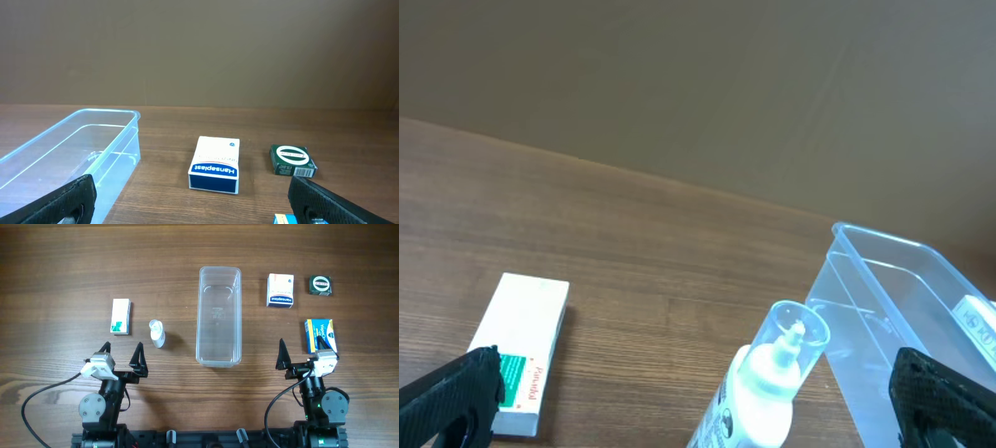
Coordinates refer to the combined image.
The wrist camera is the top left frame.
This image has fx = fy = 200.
Input: Is the green box near [293, 159] beyond where the jaws end up after a 0.1 metres advance along their pointing direction?
Output: Yes
Input: Relative to where the hand is now, is the green box near [293, 159] left or right?
Output: Right
Input: How far must I push the gripper forward so the fingertips line up with the Hansaplast box near [215, 163]?
Output: 0.194 metres
Input: Is the Hansaplast box near [215, 163] sitting left or right of the fingertips?
Output: Right
